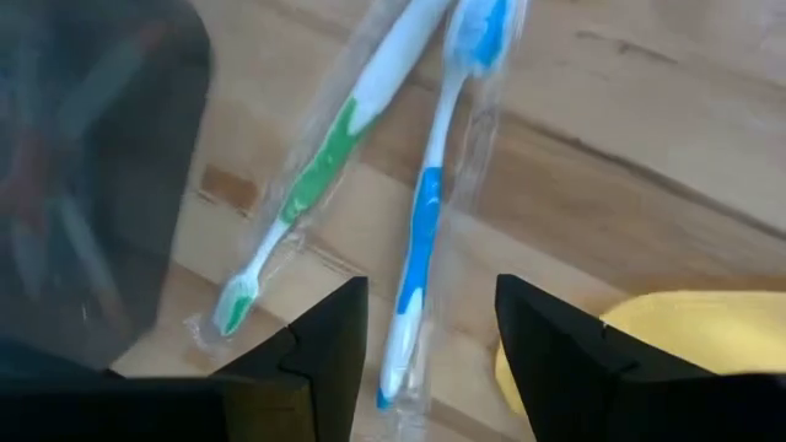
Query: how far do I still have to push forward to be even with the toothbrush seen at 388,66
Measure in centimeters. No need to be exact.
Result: I'd say 6 cm.
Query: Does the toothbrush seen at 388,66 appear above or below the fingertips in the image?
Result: In the image, the toothbrush seen at 388,66 is above the fingertips.
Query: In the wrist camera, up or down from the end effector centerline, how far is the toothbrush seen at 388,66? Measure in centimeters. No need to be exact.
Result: Just 6 cm up.
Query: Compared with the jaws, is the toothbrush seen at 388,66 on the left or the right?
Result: Left for the toothbrush seen at 388,66.
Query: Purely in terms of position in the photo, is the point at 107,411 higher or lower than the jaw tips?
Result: In the photo, the point at 107,411 appears lower than the jaw tips.
